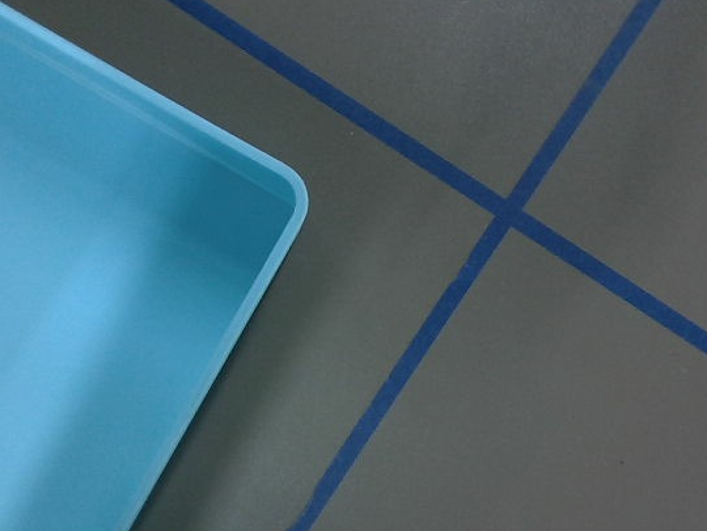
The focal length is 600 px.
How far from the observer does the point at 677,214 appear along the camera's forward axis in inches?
12.73

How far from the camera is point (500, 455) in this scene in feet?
1.070

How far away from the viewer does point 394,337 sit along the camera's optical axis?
32.5 cm

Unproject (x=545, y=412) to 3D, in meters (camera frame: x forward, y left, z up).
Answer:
(0.326, -0.104, -0.079)

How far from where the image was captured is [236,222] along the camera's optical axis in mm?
321

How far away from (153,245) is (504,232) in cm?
18.7

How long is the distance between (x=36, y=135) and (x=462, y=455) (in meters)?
0.284

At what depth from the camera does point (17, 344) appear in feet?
1.052

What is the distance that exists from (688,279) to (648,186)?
5.5 centimetres

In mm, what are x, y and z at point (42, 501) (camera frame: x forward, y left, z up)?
(322, 167, -126)

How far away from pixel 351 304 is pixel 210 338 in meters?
0.077

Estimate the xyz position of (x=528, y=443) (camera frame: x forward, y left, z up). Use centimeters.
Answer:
(32.6, -9.5, -9.7)

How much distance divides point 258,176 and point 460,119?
0.363 feet

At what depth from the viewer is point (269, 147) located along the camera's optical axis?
322 millimetres

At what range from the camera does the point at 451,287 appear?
1.064ft

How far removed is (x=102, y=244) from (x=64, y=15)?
123 mm

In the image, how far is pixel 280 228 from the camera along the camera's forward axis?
32.1cm

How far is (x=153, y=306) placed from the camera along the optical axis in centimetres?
32.1
